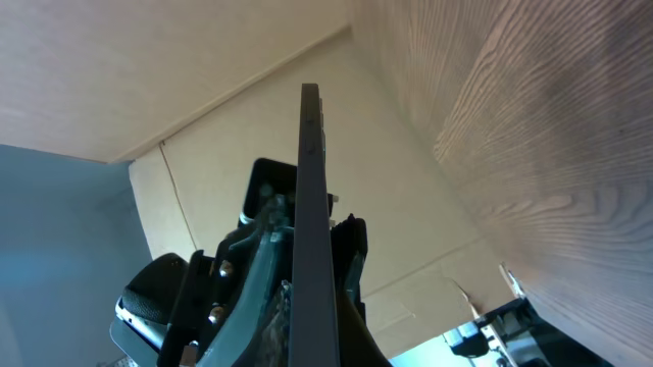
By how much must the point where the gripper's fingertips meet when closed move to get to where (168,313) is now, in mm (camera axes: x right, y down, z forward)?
(-101, 51, 121)

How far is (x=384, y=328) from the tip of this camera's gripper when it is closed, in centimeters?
76.4

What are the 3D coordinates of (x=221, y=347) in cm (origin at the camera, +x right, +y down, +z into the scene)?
(-3.9, 6.4, 12.7)

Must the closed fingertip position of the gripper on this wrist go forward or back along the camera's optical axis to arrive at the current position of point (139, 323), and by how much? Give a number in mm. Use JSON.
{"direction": "forward", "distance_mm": 123}

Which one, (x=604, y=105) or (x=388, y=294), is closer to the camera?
(x=604, y=105)

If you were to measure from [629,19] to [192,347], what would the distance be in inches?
10.90

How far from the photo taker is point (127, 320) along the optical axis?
0.730ft

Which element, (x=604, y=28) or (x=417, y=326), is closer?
(x=604, y=28)

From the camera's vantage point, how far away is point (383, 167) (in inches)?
32.92

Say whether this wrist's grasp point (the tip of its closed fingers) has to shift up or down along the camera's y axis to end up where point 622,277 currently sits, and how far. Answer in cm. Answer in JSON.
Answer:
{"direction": "down", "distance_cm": 5.8}

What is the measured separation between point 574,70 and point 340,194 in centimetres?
64.2

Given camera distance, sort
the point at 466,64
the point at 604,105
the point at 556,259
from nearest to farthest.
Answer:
the point at 604,105
the point at 466,64
the point at 556,259

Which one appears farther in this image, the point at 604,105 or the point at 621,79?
the point at 604,105

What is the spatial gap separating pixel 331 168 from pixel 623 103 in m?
0.677

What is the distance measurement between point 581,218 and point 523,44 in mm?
190

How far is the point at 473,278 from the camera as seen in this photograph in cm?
76.5

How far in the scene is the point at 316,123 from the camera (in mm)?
127

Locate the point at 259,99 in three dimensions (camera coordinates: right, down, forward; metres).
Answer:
(-0.170, -0.221, 0.883)

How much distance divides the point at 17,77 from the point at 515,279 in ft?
3.372

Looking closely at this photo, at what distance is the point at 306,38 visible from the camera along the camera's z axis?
2.627ft

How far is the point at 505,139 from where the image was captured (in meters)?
0.383

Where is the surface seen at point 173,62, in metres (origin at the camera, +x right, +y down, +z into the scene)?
(-0.306, -0.244, 0.672)

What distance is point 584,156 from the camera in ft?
0.882

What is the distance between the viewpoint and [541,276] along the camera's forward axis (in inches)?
21.59

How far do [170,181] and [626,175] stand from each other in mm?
907

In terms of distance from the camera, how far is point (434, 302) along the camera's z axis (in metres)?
0.772

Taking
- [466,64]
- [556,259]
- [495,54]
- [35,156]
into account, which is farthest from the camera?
[35,156]
